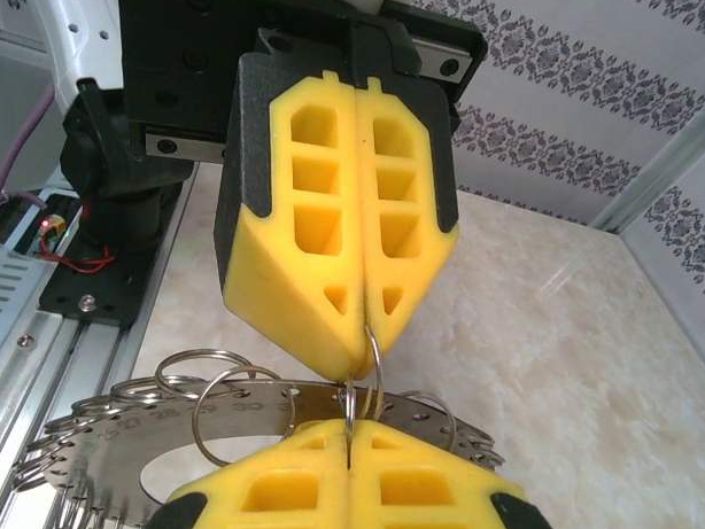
Query: Need to know how much deeper the spot at column 179, row 235 is than the spot at column 376, row 208. Tell me briefly.
Result: 34.8 centimetres.
Query: Depth comparison between the spot at column 439, row 262 and the spot at column 467, row 328: which is farther? Tell me briefly.
Result: Looks like the spot at column 467, row 328.
Query: Does the spot at column 361, row 341 fall at a range of less than 4 centimetres from the camera? Write 1 for yes and 0 for no.
Result: 0
Query: distance camera the spot at column 60, row 254
Tell me briefly.
Result: I'd estimate 38.6 centimetres.
Query: How far from the camera would you say the spot at column 258, row 149 is? Tell me briefly.
Result: It's 9.2 centimetres away.
Query: How far do you reckon the spot at column 179, row 235 is from the spot at column 467, row 328? Tell me briefly.
Result: About 32.1 centimetres apart.
